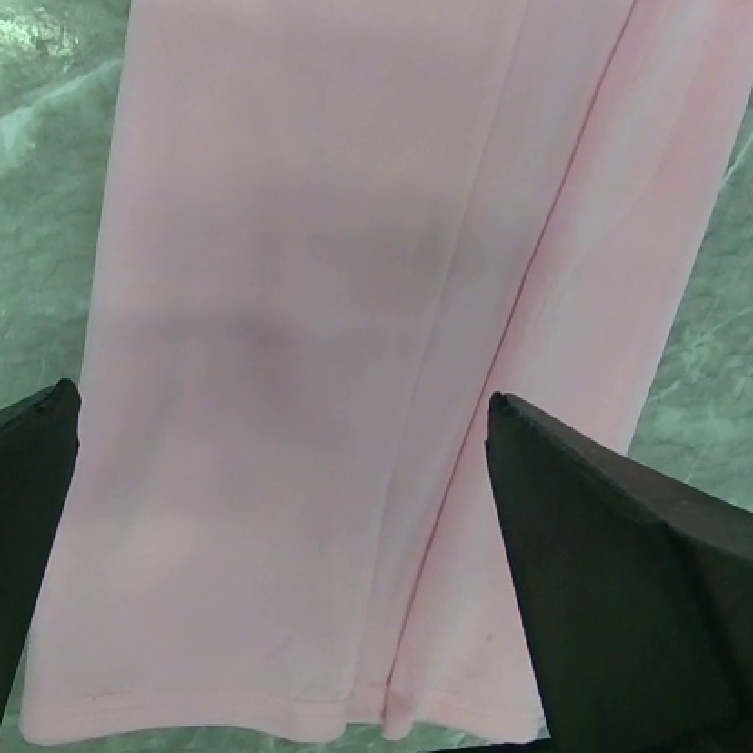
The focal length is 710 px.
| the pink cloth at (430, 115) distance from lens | 26.2 centimetres |
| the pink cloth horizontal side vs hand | Right |
